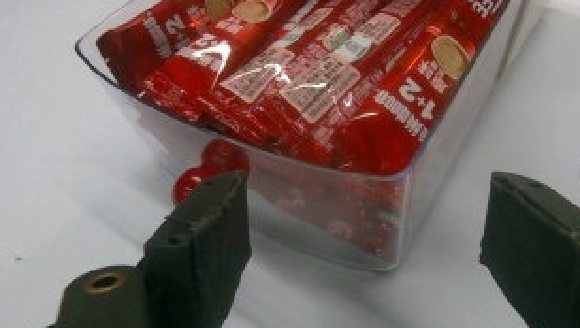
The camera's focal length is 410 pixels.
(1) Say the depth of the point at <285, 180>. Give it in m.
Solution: 0.114
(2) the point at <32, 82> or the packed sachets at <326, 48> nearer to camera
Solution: packed sachets at <326, 48>
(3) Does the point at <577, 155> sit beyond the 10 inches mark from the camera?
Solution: No
